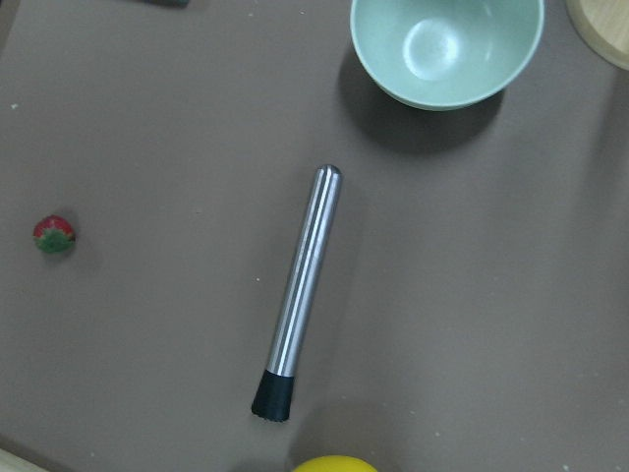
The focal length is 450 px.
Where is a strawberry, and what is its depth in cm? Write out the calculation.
Pixel: (53, 233)
Edges: (45, 219), (61, 251)
Size in the image = √((61 − 45)² + (251 − 219)²) = 36 px
Real size ≈ 3.1 cm
Distance from the camera = focal length × real size / size in the image = 450 × 3.1 / 36 = 38.8 cm
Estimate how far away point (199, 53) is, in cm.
41.0
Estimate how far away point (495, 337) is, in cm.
35.8
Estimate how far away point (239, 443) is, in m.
0.382
